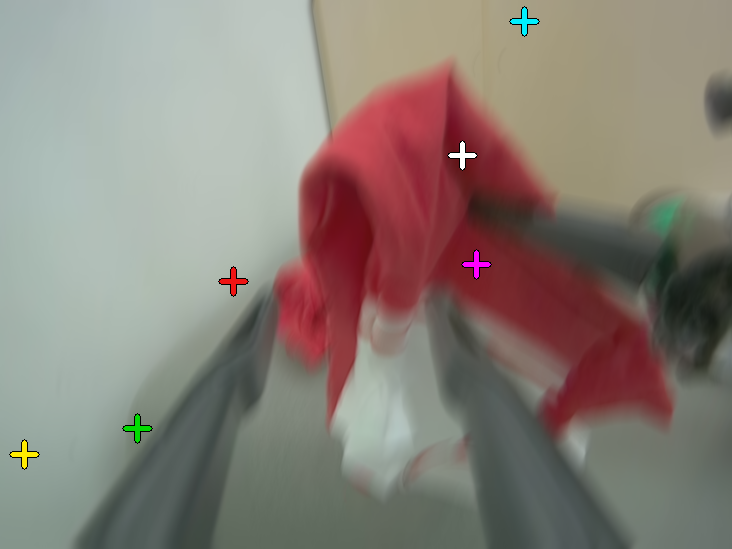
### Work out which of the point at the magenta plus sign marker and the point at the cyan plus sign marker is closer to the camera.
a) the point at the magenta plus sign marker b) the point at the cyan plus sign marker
a) the point at the magenta plus sign marker

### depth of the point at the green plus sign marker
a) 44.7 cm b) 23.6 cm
a) 44.7 cm

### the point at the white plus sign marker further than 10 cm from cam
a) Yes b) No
a) Yes

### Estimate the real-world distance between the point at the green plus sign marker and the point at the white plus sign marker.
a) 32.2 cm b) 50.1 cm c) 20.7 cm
b) 50.1 cm

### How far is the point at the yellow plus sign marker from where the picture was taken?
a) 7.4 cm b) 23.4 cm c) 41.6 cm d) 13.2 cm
c) 41.6 cm

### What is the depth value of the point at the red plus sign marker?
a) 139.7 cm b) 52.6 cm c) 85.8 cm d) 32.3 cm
c) 85.8 cm

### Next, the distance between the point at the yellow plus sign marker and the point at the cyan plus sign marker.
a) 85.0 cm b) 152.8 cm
b) 152.8 cm

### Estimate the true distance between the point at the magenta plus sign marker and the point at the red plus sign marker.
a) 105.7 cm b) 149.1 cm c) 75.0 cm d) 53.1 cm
c) 75.0 cm

